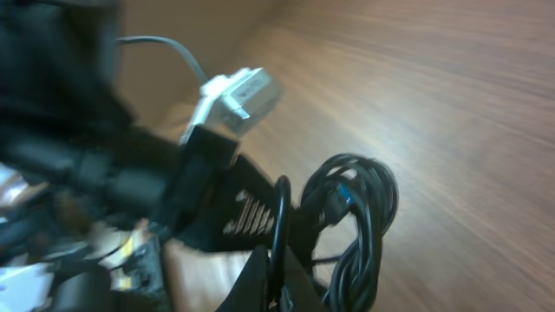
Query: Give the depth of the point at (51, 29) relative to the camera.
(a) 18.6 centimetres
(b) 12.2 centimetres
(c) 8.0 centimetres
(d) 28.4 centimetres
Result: (b) 12.2 centimetres
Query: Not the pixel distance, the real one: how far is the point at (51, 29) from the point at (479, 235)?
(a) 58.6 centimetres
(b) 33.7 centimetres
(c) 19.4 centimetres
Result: (b) 33.7 centimetres
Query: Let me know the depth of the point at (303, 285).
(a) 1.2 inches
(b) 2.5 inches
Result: (b) 2.5 inches
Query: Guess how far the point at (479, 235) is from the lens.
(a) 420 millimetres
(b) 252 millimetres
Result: (b) 252 millimetres
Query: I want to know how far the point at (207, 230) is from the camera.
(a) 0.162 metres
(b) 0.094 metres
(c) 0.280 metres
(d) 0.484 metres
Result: (a) 0.162 metres
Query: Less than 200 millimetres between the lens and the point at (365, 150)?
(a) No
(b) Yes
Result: (a) No
